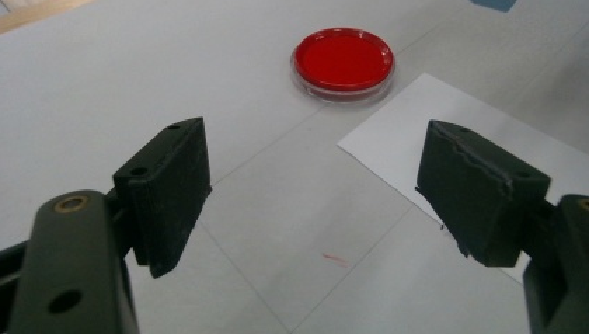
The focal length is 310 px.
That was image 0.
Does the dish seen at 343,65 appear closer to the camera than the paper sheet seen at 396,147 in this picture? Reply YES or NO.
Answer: NO.
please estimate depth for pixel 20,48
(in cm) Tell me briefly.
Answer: Pixel 20,48 is at a depth of 28.3 cm.
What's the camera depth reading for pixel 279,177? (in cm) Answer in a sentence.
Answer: From where the picture was taken, pixel 279,177 is about 19.0 cm away.
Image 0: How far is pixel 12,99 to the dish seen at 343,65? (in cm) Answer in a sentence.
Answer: The 3D distance between pixel 12,99 and the dish seen at 343,65 comes to 26.4 cm.
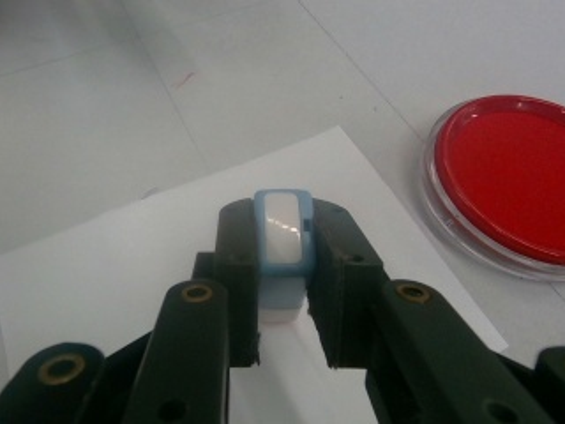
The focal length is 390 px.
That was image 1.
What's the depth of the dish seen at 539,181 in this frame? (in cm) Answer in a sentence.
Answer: Along the camera's viewing axis, the dish seen at 539,181 is 15.3 cm out.
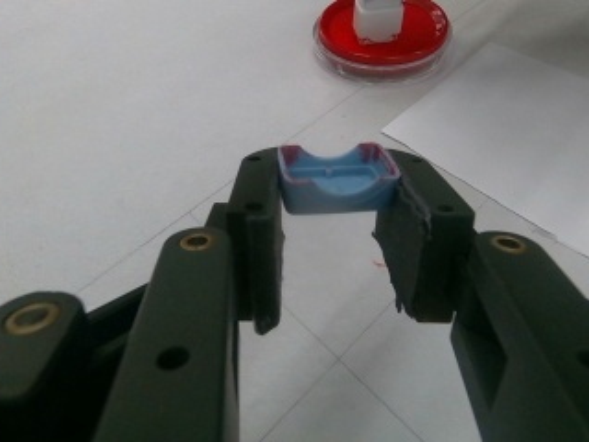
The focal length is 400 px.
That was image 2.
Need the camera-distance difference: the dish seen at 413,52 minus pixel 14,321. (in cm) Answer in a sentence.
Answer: The front-to-back separation from pixel 14,321 back to the dish seen at 413,52 is 15.5 cm.
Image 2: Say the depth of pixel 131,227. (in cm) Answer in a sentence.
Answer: The estimated depth of pixel 131,227 from the camera is 17.9 cm.
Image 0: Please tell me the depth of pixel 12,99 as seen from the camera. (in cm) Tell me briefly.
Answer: Pixel 12,99 is at a depth of 24.1 cm.
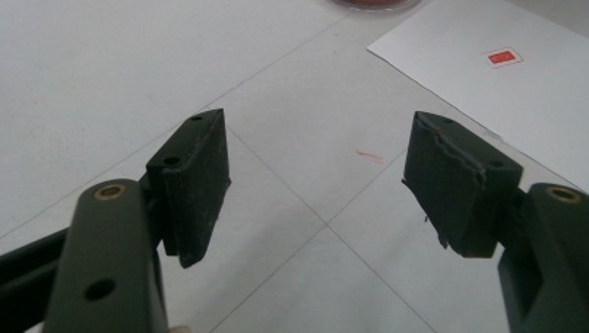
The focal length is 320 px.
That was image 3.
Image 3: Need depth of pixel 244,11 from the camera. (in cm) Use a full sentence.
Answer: The distance between the camera and pixel 244,11 comes out to 21.5 cm.
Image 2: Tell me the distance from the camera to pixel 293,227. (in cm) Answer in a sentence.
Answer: Seen from the camera, pixel 293,227 lies at a depth of 17.2 cm.
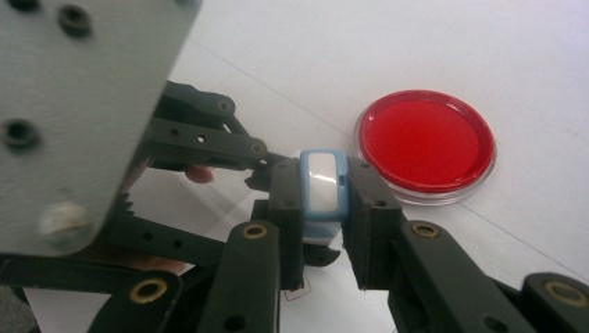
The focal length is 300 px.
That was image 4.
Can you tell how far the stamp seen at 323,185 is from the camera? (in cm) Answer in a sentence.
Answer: From the look of it, the stamp seen at 323,185 is 11.2 cm from the camera.
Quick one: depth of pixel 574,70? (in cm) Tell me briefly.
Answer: Pixel 574,70 appears at a camera distance of 21.3 cm.
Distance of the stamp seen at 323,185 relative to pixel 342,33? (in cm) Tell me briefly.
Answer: Pixel 342,33 and the stamp seen at 323,185 are 19.9 cm apart.
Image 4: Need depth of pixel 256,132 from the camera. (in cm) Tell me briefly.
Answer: The range from the camera to pixel 256,132 is 21.4 cm.
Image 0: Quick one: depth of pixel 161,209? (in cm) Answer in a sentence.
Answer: Relative to the camera, pixel 161,209 sits at a depth of 7.0 cm.
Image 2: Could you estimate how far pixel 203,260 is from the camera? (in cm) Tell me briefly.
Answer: The camera is separated from pixel 203,260 by 7.1 cm.
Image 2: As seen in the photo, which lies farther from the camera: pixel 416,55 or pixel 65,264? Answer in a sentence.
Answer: Between pixel 416,55 and pixel 65,264, the greater distance from the camera belongs to pixel 416,55.
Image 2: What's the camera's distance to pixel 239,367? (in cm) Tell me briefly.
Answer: The range from the camera to pixel 239,367 is 13.9 cm.
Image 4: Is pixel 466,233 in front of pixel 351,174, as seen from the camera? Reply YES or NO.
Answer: NO.
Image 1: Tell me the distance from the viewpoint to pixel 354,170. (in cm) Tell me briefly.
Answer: The distance between the lens and pixel 354,170 is 16.4 cm.
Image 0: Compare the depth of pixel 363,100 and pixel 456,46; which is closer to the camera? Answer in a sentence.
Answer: Weighing pixel 363,100 against pixel 456,46 for camera distance, the nearer is pixel 363,100.
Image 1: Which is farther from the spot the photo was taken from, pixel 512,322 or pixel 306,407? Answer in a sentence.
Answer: Checking pixel 512,322 against pixel 306,407, the farther from the camera turns out to be pixel 512,322.
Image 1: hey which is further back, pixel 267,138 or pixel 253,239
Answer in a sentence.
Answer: Given pixel 267,138 and pixel 253,239, the farther one from the lens is pixel 267,138.
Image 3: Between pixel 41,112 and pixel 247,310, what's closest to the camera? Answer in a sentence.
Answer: Of pixel 41,112 and pixel 247,310, the one in front from the camera's view is pixel 247,310.
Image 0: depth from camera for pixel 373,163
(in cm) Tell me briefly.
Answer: Pixel 373,163 sits 19.3 cm from the camera.
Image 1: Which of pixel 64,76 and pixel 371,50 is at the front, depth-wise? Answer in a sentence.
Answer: When pixel 64,76 and pixel 371,50 are compared by distance to the camera, the closer is pixel 64,76.
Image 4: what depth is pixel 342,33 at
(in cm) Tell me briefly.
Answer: Looking through the camera, pixel 342,33 is about 26.5 cm away.
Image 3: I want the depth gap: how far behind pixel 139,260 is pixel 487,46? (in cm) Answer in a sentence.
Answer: The depth offset of pixel 487,46 relative to pixel 139,260 is 13.9 cm.
